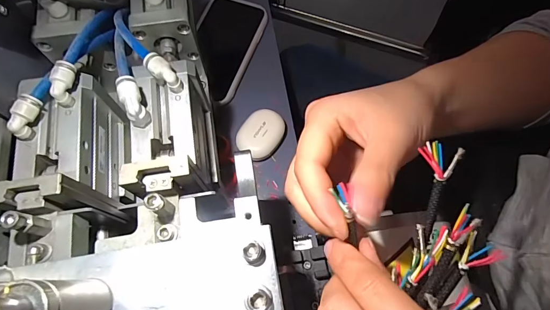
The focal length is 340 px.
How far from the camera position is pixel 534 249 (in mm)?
206

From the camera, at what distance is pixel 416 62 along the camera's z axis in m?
0.864

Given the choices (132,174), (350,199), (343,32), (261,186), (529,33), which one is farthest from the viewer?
(343,32)

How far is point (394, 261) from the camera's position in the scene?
0.210 meters

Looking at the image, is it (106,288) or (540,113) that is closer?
(106,288)

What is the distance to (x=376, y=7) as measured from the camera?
1260 millimetres

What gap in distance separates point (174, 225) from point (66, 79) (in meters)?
0.115

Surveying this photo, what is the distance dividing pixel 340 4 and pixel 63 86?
1250 mm

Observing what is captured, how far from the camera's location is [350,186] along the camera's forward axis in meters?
0.166

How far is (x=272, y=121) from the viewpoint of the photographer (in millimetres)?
380

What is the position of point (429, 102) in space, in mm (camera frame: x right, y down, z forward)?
(92, -31, 203)

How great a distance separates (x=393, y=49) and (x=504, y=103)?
680mm

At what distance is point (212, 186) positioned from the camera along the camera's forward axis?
268mm

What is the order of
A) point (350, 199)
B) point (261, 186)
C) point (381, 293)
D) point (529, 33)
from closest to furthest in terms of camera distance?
point (381, 293)
point (350, 199)
point (529, 33)
point (261, 186)

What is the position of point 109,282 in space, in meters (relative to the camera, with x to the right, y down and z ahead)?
(-0.070, 0.054, 0.145)

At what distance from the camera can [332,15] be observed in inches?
52.13

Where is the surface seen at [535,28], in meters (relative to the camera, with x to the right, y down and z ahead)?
(0.209, -0.101, 0.274)

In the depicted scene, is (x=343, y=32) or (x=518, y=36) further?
(x=343, y=32)

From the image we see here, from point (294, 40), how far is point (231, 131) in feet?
2.027

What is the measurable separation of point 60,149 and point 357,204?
183 millimetres

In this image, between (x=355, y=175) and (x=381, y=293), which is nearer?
(x=381, y=293)

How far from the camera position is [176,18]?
0.845ft

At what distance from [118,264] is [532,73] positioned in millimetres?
302
